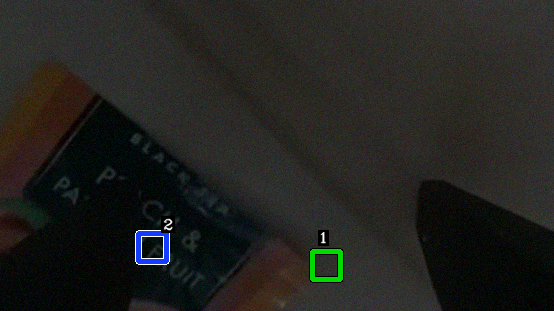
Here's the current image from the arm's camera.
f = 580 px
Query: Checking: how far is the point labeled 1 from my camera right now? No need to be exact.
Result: 0.12 m, roughly.
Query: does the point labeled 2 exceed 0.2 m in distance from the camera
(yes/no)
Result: no
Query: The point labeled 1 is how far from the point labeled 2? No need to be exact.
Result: That's roughly 0.04 m.
